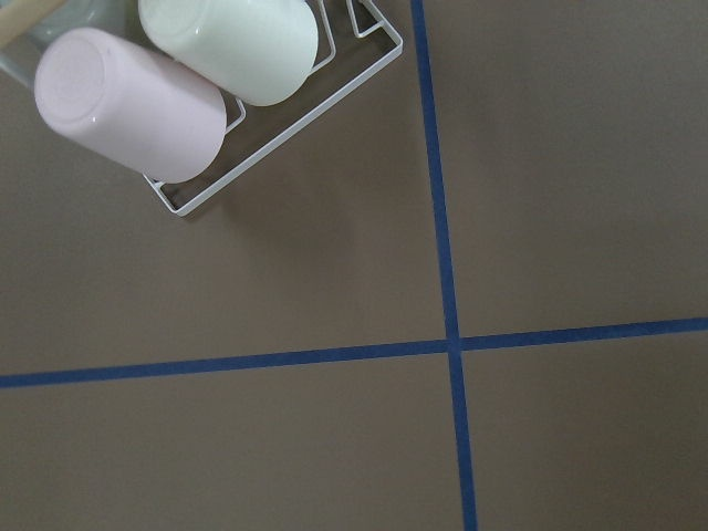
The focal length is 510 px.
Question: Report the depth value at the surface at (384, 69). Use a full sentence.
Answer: Along the camera's viewing axis, the surface at (384, 69) is 41.7 cm out.

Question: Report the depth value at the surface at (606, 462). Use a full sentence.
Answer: Along the camera's viewing axis, the surface at (606, 462) is 37.7 cm out.

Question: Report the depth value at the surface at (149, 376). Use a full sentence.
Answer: Along the camera's viewing axis, the surface at (149, 376) is 40.2 cm out.

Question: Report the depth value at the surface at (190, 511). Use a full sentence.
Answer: Along the camera's viewing axis, the surface at (190, 511) is 39.0 cm out.

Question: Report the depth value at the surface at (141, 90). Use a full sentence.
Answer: Along the camera's viewing axis, the surface at (141, 90) is 26.4 cm out.

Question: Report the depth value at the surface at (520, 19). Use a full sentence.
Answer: Along the camera's viewing axis, the surface at (520, 19) is 41.5 cm out.

